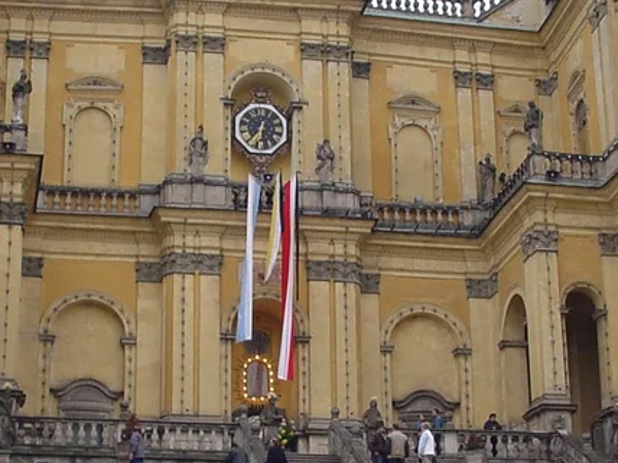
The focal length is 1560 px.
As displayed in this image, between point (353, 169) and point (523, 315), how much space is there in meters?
6.33

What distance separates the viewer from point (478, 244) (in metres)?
44.3

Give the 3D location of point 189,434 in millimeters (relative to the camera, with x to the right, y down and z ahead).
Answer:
(-2538, 4338, 33187)

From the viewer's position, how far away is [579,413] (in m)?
42.7

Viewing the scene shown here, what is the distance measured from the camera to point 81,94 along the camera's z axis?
43884 mm

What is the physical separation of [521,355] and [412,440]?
544 centimetres

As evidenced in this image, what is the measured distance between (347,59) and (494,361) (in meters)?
9.46

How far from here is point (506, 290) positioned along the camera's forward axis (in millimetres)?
43203

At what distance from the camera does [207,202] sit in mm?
41702

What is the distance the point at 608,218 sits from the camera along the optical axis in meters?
41.4

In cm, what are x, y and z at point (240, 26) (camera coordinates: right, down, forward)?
(-194, -579, 4418)

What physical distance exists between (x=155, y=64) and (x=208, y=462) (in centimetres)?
1553

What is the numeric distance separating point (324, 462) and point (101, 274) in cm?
1023

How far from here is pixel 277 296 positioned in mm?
41504

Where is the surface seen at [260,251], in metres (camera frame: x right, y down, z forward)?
(-1.29, 0.54, 41.57)

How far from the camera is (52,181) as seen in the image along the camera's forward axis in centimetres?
4304

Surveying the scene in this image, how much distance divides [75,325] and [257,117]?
7901mm

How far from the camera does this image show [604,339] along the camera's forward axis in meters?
40.2
